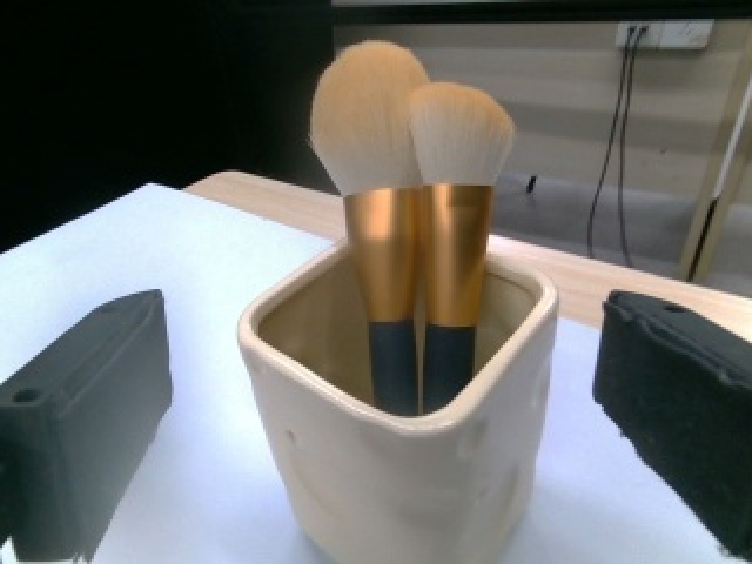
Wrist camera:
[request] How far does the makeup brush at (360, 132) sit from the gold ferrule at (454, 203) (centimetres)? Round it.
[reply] Around 4 centimetres.
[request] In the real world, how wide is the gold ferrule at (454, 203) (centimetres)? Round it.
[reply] 2 centimetres wide.
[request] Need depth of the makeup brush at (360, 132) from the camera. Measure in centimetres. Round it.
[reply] It's 17 centimetres away.
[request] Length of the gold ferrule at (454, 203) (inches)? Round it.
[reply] It's about 2 inches long.
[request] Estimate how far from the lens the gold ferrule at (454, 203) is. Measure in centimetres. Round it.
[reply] Around 16 centimetres.
